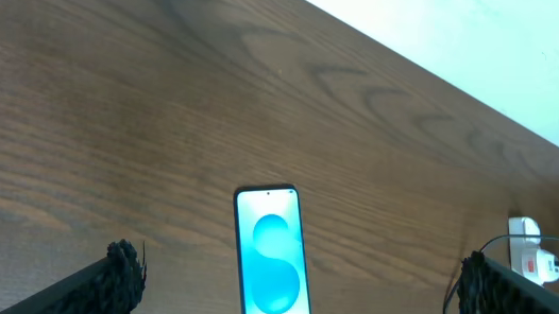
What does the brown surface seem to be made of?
Wood or a wood-look material
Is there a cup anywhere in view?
No, there isn't one.
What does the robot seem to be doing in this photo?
It seems to be reaching toward a phone, perhaps to pick it up.
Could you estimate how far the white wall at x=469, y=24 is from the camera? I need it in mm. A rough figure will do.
470 millimeters.
